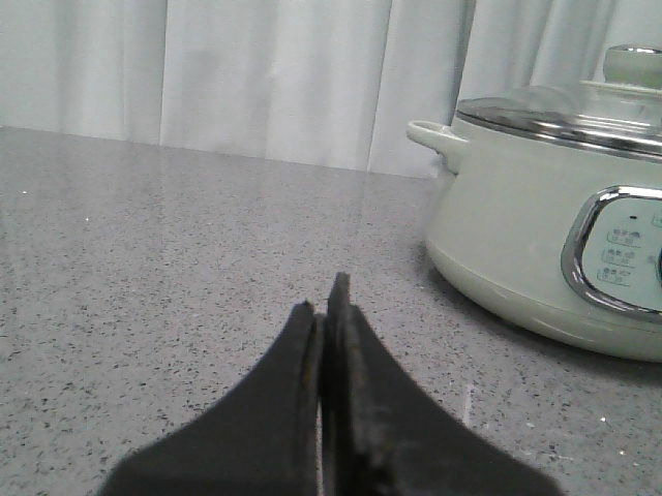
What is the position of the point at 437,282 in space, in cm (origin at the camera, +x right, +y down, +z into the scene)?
(8.6, 4.7, 41.4)

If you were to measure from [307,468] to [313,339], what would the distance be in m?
0.04

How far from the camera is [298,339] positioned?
103mm

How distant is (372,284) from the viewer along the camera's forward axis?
1.295 ft

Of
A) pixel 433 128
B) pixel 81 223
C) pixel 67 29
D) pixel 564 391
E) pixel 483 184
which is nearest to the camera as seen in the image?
pixel 564 391

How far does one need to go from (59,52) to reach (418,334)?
667 millimetres

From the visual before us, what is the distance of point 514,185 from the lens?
31.5 cm

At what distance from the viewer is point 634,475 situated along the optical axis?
0.23 meters

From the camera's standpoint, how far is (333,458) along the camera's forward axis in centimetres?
9.1

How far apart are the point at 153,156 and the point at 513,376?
22.42 inches

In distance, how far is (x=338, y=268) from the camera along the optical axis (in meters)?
0.42

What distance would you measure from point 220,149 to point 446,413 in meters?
0.74

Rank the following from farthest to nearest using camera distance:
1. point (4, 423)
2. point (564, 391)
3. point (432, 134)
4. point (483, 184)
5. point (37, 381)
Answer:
point (432, 134)
point (483, 184)
point (564, 391)
point (37, 381)
point (4, 423)

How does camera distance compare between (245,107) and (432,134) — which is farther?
(245,107)

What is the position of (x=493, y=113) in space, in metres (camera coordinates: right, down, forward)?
(0.107, -0.074, 0.336)

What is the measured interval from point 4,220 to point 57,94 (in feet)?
1.28

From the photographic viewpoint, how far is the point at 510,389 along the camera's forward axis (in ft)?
0.94

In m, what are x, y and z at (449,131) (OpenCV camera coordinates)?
(0.090, -0.072, 0.389)

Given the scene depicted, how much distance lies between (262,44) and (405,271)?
17.63 inches

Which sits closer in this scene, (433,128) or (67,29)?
(433,128)

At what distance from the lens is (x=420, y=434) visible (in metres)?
0.07

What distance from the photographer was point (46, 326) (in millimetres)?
290

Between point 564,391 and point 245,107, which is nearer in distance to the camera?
point 564,391
